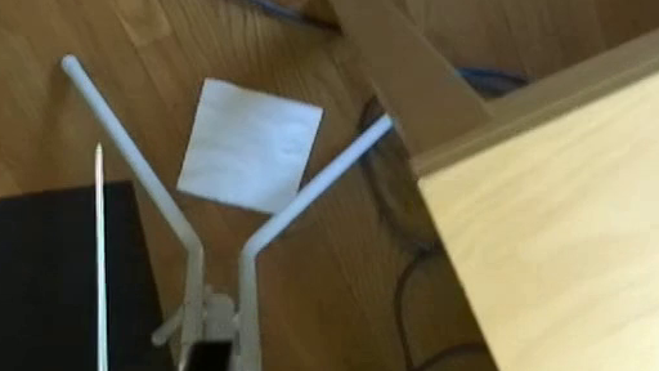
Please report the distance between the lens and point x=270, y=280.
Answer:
around 1.37 metres
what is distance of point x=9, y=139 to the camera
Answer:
around 1.27 metres
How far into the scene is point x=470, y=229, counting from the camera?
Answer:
around 0.53 metres
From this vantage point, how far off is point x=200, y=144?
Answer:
around 1.29 metres
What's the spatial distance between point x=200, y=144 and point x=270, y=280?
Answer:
around 0.23 metres
